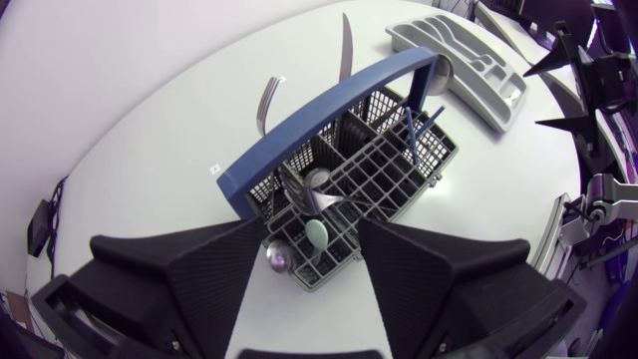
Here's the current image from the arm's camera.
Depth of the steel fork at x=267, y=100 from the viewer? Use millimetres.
209 millimeters
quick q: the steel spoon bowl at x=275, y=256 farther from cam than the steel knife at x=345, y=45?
no
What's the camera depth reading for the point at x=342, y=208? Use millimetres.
197 millimeters
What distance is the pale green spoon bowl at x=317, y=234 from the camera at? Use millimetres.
165 millimeters
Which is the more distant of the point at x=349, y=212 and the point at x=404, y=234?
the point at x=349, y=212
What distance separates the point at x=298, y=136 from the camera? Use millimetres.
120 millimeters
